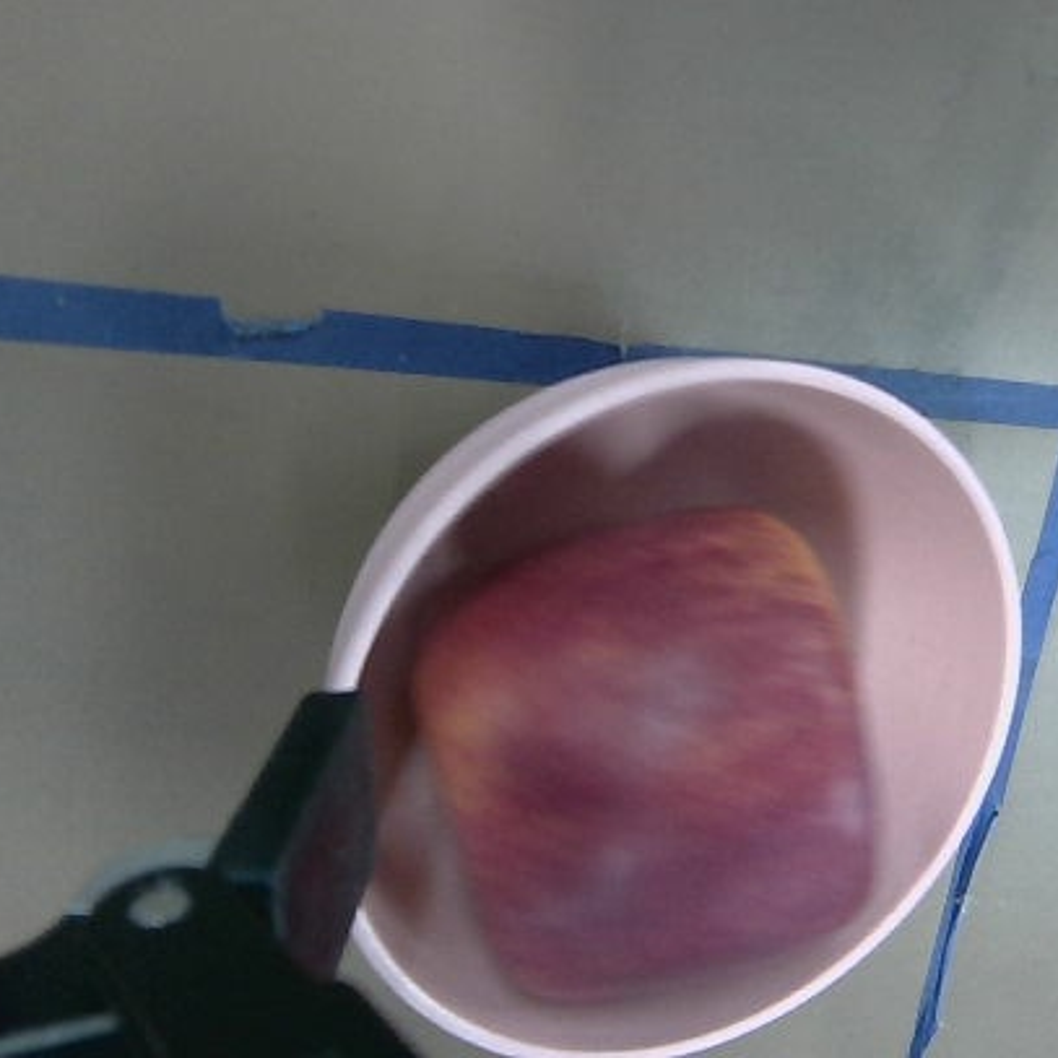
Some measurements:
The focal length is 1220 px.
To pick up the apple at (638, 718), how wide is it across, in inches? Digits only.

2.6

